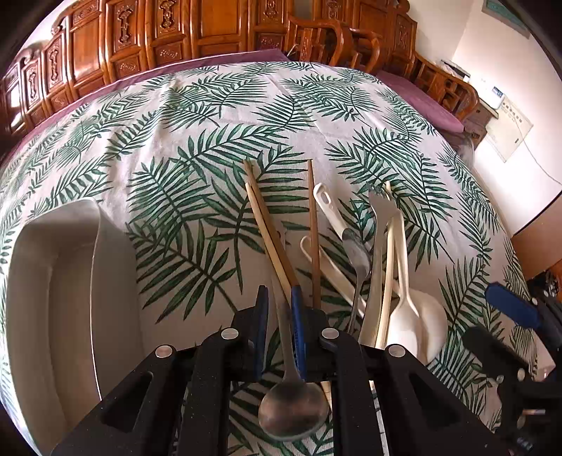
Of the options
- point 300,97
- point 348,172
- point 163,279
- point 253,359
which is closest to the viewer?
point 253,359

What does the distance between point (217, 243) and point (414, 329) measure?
0.147 m

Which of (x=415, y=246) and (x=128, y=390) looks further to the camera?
(x=415, y=246)

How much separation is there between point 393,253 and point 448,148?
1.063ft

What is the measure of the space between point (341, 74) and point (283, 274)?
0.461 m

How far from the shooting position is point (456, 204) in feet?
0.690

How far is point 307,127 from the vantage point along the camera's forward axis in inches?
9.18

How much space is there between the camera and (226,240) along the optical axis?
15.4cm

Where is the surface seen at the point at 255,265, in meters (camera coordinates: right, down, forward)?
(-0.018, 0.018, 0.147)

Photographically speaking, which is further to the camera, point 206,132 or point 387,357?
point 206,132

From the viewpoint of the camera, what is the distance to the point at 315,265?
0.487 feet

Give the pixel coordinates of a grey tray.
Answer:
(53,280)

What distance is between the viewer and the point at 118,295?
9.9cm

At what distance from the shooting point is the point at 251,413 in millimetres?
100

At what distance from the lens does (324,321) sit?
0.090 m

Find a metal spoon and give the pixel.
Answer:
(292,410)

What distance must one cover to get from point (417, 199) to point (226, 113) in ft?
0.813

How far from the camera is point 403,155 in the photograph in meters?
0.236

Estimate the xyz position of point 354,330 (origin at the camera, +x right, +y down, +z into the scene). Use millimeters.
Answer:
(50, 63, 131)
